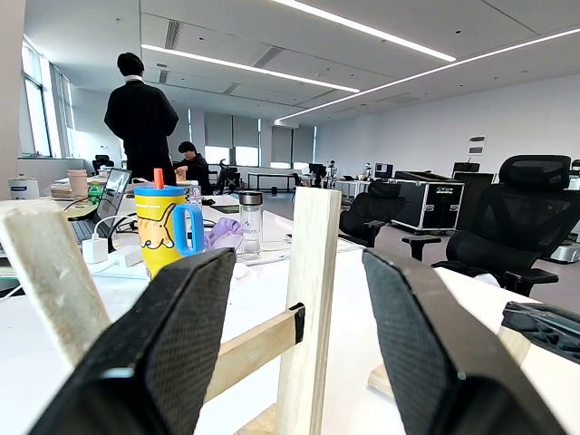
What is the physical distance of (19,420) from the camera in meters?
0.26

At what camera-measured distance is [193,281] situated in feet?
0.23

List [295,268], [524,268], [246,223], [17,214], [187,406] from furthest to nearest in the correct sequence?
1. [524,268]
2. [246,223]
3. [295,268]
4. [17,214]
5. [187,406]

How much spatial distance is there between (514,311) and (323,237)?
0.19 m

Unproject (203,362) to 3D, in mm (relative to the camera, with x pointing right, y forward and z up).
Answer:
(-25, 73, -34)

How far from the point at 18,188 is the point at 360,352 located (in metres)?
1.28

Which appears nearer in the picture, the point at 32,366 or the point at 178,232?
the point at 32,366

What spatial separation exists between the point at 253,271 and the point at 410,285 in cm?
62.2

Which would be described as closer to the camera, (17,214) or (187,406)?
(187,406)

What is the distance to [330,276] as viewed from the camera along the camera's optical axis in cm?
21.0

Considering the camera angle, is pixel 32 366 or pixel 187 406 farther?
pixel 32 366

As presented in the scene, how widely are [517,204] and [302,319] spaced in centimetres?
158.3

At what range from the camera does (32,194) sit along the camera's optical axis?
1012 millimetres

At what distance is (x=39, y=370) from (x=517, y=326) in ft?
1.68

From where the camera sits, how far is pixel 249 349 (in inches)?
6.78

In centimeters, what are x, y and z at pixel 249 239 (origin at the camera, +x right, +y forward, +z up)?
(-12.8, 75.8, -0.8)

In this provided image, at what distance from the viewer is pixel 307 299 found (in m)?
0.21

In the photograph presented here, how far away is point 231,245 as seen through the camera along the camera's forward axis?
2.298 feet

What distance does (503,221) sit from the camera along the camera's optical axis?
53.94 inches

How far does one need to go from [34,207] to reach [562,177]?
170.5 cm

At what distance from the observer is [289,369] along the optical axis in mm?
217

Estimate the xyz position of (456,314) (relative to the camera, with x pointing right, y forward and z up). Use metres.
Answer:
(0.035, 0.060, -0.017)

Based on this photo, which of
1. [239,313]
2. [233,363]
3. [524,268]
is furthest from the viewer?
[524,268]
